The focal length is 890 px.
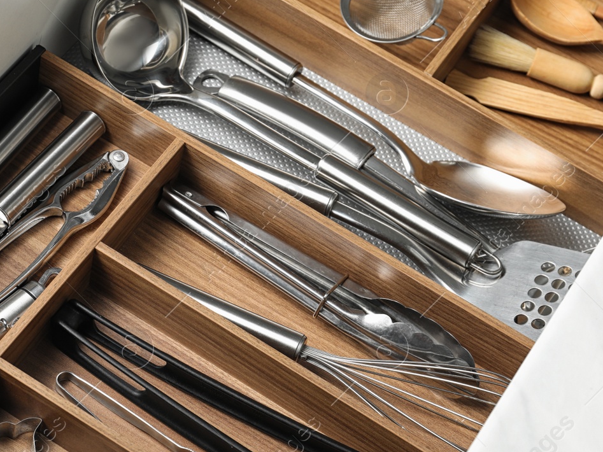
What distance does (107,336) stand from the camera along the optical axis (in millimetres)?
799

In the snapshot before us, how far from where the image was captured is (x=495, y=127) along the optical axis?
35.3 inches

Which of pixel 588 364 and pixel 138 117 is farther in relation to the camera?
pixel 138 117

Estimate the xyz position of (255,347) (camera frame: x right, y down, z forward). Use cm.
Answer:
(-4, 10, 76)

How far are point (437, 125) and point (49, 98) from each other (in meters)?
0.40

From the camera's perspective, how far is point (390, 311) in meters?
0.82

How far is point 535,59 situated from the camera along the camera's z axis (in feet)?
3.25

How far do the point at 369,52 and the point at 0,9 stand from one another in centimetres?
36

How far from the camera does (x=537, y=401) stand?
0.45 meters

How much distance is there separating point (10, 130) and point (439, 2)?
486mm

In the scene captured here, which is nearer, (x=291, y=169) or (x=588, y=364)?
(x=588, y=364)

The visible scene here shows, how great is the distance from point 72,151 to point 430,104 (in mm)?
363

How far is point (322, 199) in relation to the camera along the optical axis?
85 cm

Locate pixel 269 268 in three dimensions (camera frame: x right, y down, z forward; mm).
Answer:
(-30, 40, 847)

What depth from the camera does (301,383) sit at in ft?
2.48

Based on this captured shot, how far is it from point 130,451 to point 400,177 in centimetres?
38

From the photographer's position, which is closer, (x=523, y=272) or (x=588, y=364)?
(x=588, y=364)

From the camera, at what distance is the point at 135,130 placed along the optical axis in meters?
0.85

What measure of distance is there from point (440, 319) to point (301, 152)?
215 millimetres

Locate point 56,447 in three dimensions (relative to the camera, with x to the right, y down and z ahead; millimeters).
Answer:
(-210, 191, 757)

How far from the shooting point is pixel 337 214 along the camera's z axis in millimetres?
858
